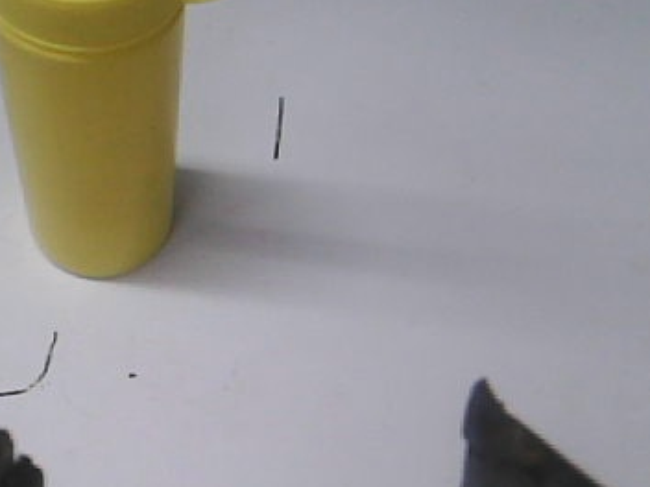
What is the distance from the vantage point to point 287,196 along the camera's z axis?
1.369 feet

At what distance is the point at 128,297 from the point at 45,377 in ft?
0.16

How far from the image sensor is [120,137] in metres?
0.30

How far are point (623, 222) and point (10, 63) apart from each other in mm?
292

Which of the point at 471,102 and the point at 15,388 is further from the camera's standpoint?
the point at 471,102

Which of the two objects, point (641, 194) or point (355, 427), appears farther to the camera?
point (641, 194)

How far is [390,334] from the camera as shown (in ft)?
1.28

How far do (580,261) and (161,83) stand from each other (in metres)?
0.22

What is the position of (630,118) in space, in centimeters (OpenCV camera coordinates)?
(15.1, -6.2, 47.5)

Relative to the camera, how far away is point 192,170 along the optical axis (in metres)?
0.42

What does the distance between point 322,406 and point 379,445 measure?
27mm

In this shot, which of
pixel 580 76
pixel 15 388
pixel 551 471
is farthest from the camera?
pixel 580 76

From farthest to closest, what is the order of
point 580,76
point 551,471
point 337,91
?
point 580,76 > point 337,91 > point 551,471

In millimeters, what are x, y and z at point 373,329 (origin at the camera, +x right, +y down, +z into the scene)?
(21, 36, 390)

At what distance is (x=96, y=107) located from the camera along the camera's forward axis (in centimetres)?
27.9

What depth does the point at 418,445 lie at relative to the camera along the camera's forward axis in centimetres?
36.7

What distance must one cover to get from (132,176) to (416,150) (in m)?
0.17

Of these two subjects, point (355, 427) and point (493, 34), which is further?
point (493, 34)

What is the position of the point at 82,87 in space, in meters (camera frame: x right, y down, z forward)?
(-0.073, -0.047, 0.270)

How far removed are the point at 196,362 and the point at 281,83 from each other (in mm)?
155

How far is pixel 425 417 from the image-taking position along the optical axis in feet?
1.23

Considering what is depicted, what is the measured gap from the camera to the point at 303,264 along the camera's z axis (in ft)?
1.31

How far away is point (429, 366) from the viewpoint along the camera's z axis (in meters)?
0.39
